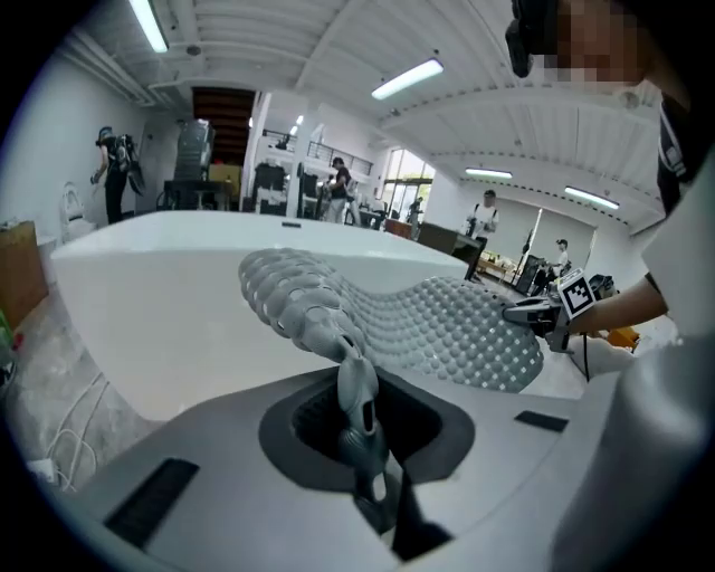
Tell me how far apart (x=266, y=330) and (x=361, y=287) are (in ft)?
0.819

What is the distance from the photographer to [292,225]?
2.539 feet

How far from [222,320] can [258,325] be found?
0.077m

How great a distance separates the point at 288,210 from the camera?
267.3cm

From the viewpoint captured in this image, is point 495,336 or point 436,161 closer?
point 495,336

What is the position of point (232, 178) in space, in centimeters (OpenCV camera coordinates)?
(-200.4, -168.3, 204.1)

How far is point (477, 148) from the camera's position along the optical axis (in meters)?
2.564

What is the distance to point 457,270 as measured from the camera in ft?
2.160

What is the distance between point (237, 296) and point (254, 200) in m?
3.159

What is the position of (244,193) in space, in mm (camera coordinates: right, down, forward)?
(-2048, -1608, 2446)

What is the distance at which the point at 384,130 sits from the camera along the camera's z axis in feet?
9.240

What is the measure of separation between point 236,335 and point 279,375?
0.626 feet

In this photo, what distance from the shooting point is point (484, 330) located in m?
0.285

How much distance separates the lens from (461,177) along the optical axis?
449.1 centimetres

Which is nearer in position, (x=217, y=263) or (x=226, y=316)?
(x=217, y=263)

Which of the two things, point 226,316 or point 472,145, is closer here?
point 226,316

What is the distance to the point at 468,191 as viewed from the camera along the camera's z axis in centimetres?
456.6

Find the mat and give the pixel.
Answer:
(447, 325)
